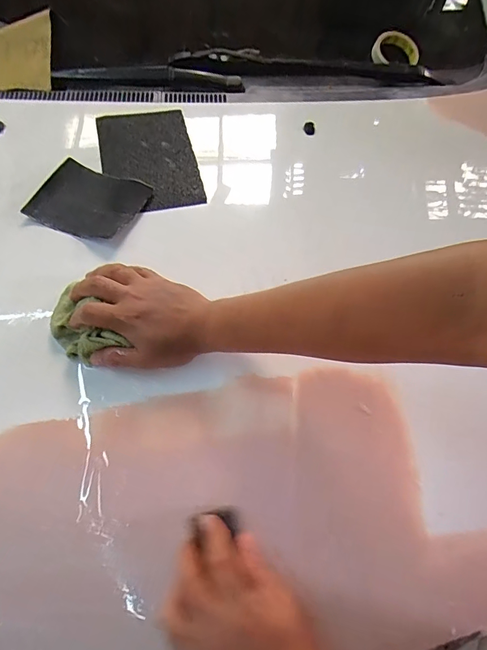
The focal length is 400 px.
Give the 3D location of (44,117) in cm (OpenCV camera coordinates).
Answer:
(-32.6, -33.9, 65.7)

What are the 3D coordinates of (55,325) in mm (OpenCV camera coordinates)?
(-212, 1, 452)

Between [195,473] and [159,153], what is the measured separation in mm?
476

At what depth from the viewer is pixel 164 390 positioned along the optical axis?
0.435 metres

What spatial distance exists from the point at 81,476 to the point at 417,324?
342mm

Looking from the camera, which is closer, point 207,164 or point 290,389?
point 290,389

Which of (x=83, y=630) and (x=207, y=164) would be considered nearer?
(x=83, y=630)

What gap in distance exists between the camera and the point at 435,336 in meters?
0.293

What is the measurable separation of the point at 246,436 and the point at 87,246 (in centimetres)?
32.2

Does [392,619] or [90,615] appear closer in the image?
[90,615]

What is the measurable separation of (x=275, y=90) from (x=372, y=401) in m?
0.619

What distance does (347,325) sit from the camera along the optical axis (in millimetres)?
325

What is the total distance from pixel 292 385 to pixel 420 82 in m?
0.760

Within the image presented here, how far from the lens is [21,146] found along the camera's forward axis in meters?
0.624

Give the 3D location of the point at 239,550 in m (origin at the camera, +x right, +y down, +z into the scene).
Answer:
(-0.004, 0.198, 0.352)

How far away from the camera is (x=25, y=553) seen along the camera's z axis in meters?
0.370

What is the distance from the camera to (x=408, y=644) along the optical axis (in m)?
0.401

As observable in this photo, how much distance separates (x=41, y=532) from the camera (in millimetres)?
377

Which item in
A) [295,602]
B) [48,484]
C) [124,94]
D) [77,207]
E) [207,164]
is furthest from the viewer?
[207,164]

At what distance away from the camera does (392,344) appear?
1.031ft

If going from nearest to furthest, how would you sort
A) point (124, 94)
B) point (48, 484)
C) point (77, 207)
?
point (48, 484) < point (77, 207) < point (124, 94)

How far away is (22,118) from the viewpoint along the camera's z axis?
2.152ft

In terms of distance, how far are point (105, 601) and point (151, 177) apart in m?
0.520
